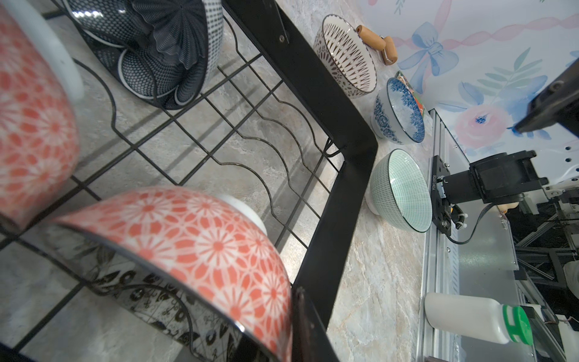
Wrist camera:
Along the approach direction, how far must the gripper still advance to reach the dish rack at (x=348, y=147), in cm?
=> 19.5 centimetres
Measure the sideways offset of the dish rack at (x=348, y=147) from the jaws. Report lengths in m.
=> 0.083 metres right
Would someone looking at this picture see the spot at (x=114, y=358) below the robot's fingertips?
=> yes
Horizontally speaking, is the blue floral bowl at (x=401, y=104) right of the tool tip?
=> yes
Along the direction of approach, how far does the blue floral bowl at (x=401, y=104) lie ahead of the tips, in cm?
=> 36.1 centimetres
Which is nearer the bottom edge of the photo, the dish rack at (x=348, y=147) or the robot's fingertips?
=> the robot's fingertips
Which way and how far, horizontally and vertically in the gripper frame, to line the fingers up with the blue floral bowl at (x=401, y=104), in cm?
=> 22.9 centimetres right, 3.9 centimetres up
